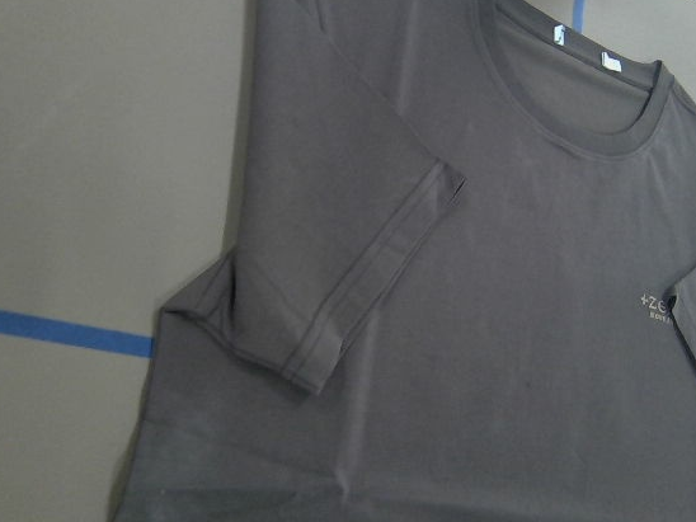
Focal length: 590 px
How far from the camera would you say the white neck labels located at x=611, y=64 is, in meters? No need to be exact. 0.46
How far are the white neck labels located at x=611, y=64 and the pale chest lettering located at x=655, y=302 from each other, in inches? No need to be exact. 8
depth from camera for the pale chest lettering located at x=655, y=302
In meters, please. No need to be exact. 0.43
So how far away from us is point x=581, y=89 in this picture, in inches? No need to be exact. 17
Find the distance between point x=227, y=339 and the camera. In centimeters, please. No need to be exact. 30
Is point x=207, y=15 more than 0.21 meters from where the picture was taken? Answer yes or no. yes
